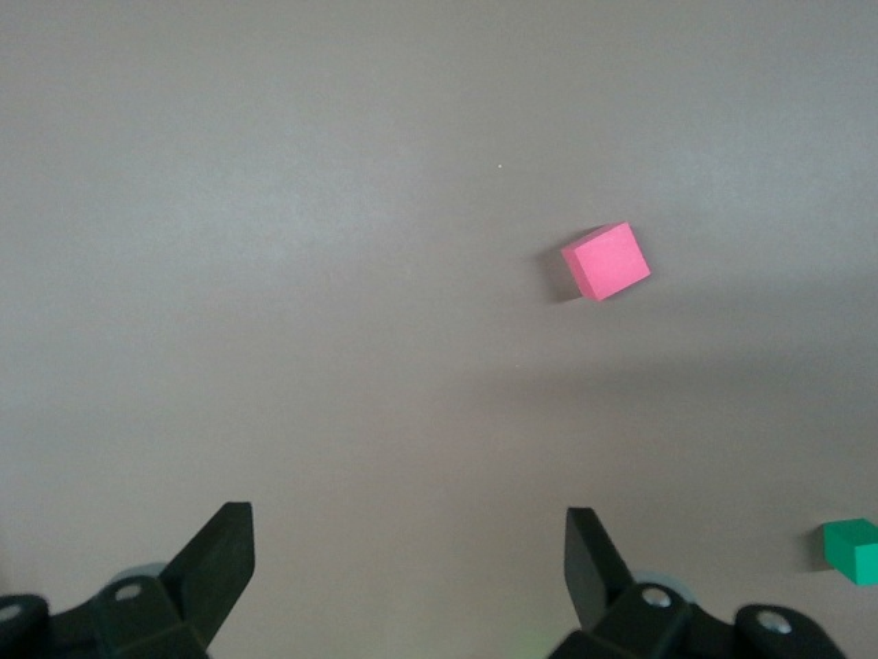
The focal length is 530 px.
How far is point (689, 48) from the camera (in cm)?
55.6
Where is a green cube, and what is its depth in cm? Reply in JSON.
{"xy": [852, 538], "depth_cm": 60.4}
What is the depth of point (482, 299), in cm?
60.0
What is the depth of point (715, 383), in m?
0.61
